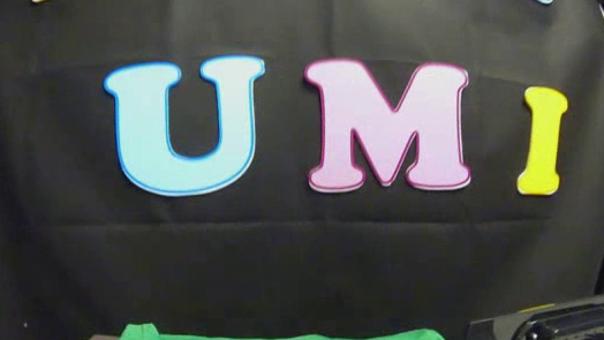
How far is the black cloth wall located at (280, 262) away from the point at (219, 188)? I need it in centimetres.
21.9 cm
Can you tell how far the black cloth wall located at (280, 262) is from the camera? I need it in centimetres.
77.2 cm
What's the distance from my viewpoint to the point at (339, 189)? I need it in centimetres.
78.6 cm
